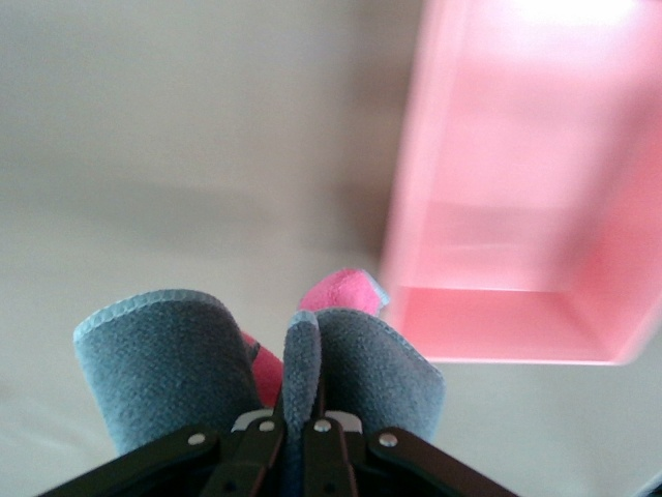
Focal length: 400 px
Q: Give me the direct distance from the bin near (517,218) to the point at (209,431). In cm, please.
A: about 38.1 centimeters
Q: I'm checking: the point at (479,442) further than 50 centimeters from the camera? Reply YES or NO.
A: YES
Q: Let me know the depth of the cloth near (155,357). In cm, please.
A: about 14.1 centimeters
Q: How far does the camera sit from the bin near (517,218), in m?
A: about 0.410 meters
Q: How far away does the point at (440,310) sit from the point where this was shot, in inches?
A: about 17.1 inches
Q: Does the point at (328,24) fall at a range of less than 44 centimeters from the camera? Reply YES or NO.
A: YES
